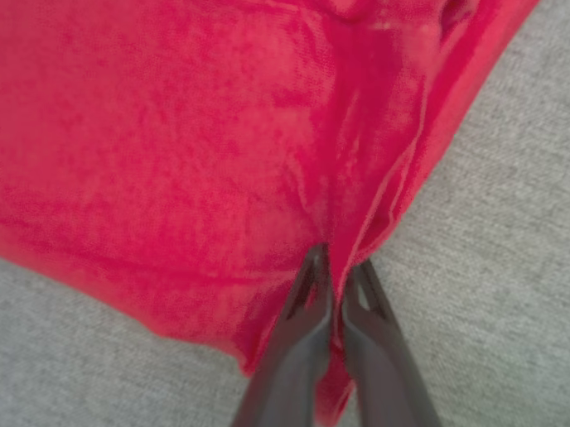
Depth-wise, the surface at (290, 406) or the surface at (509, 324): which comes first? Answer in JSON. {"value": "surface at (290, 406)"}
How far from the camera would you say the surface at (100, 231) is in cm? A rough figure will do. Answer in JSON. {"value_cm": 10}
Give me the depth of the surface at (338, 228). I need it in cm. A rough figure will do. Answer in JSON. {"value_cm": 9}
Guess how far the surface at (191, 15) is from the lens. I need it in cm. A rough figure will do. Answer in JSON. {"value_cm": 10}
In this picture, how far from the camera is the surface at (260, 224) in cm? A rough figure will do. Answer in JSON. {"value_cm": 10}
